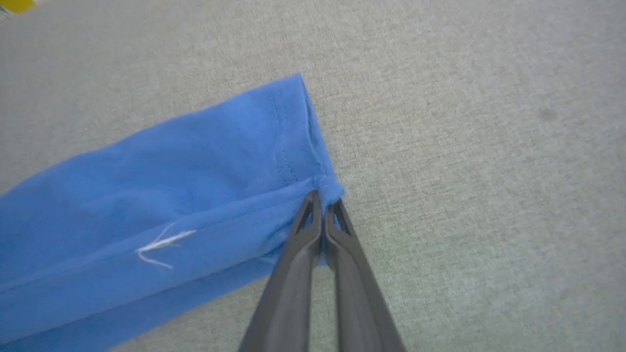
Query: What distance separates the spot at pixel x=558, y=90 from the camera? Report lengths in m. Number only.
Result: 0.129
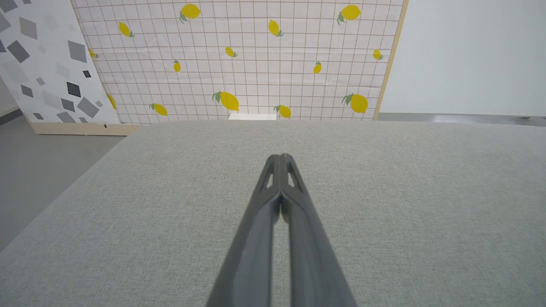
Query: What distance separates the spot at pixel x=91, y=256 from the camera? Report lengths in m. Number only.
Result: 0.205
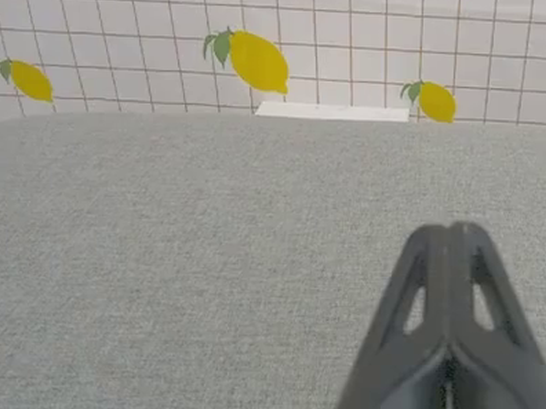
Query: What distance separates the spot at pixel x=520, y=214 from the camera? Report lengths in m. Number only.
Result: 0.330
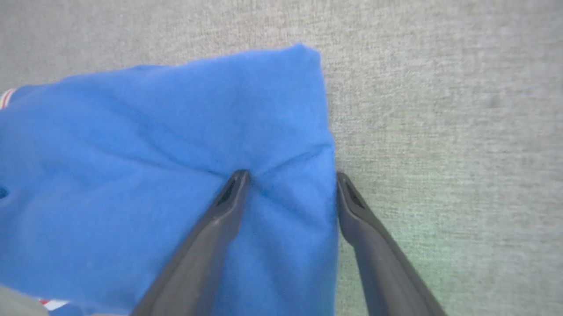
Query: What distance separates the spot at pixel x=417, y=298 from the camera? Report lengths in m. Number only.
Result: 0.053
